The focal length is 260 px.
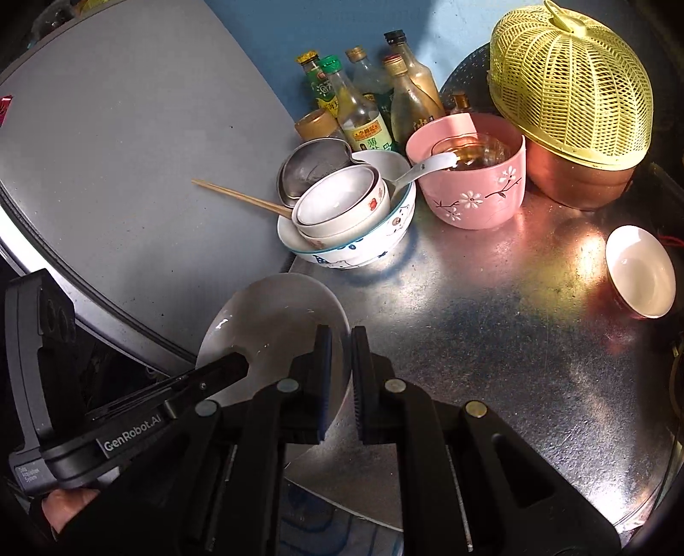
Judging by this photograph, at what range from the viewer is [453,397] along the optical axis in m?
0.214

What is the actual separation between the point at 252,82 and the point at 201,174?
0.233 metres

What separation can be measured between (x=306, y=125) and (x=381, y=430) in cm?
40.9

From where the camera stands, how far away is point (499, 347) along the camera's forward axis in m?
0.218

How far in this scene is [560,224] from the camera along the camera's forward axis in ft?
0.810

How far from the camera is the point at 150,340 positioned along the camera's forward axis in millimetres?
289

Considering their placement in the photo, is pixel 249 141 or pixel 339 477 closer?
pixel 339 477

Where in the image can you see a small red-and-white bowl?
(641, 270)

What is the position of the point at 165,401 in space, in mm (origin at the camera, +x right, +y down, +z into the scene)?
(-79, 59, 90)

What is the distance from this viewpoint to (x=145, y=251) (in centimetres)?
28.4

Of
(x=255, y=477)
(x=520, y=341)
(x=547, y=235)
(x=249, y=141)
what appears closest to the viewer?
(x=255, y=477)

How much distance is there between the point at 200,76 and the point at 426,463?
0.526 m

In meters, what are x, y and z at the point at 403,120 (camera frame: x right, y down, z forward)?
(0.098, -0.226, 0.337)

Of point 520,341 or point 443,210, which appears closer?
point 520,341

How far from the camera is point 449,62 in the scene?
1.007 feet

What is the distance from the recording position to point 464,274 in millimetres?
286

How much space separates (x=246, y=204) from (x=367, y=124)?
0.238 meters

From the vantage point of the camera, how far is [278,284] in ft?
0.508
